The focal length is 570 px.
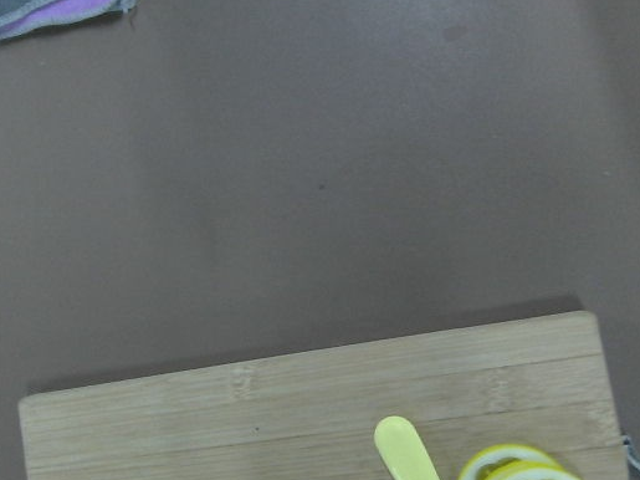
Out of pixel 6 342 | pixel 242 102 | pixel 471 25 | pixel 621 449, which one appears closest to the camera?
pixel 621 449

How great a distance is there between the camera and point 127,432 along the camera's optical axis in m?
0.33

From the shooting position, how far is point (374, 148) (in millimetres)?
327

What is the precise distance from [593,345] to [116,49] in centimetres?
32.3

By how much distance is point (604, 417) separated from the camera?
28.6cm

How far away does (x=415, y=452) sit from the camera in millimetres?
294

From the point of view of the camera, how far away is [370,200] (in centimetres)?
32.7

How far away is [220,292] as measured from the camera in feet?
1.12

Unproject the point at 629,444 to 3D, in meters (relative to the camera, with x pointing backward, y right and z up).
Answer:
(-0.296, 0.157, -0.104)

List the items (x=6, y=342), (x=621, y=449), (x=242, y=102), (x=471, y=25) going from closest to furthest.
(x=621, y=449) → (x=471, y=25) → (x=242, y=102) → (x=6, y=342)

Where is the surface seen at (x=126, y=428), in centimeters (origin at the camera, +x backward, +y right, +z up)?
(-33.3, -11.2, -10.9)

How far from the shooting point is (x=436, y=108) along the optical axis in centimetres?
32.1

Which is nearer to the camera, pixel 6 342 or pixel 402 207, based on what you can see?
pixel 402 207

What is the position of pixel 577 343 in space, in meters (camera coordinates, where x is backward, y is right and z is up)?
(-0.289, 0.128, -0.052)

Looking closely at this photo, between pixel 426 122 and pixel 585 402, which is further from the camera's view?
pixel 426 122

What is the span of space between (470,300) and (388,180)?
0.08 m

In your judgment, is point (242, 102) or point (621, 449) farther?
point (242, 102)

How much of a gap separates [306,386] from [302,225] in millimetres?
90

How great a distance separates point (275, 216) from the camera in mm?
337

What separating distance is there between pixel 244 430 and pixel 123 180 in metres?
0.17

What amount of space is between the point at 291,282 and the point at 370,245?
0.167 feet

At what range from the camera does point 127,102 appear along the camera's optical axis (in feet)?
1.17

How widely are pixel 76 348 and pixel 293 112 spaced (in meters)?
0.20
